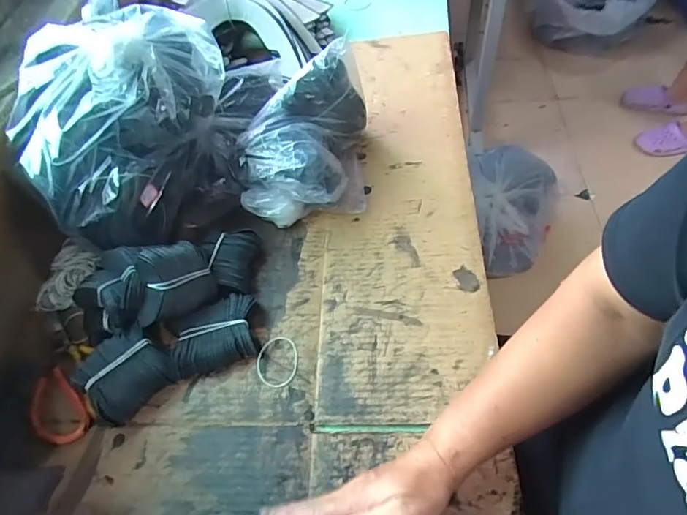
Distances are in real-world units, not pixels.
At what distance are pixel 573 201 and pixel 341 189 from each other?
1.166 meters

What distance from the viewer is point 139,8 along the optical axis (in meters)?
0.615

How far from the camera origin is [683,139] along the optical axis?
1.582 meters

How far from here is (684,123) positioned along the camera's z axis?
158.8 centimetres

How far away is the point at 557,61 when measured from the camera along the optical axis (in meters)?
2.097

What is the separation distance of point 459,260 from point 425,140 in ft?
0.685

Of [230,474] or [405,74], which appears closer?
[230,474]

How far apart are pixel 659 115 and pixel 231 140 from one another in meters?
1.789

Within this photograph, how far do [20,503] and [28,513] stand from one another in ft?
0.041

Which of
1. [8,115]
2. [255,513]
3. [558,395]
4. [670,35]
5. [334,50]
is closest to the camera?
[558,395]

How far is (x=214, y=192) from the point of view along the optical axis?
0.611 meters

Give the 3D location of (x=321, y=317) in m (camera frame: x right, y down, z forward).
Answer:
(-0.025, 0.070, 0.549)

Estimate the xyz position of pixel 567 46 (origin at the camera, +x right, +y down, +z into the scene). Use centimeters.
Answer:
(98.4, -92.6, 204.3)

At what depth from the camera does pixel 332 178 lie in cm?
58.3

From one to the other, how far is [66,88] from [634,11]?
2269 millimetres

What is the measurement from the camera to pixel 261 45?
807 mm

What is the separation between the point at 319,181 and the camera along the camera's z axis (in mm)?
576

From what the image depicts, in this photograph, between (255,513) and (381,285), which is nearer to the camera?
(255,513)

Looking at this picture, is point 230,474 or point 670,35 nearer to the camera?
point 230,474

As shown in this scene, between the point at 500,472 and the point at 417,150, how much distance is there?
0.428 metres

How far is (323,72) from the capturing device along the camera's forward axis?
0.598 meters

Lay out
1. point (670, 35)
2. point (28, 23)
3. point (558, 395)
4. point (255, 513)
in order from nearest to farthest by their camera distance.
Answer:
point (558, 395), point (255, 513), point (28, 23), point (670, 35)

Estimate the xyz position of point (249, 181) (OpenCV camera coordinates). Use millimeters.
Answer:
(-122, -99, 603)
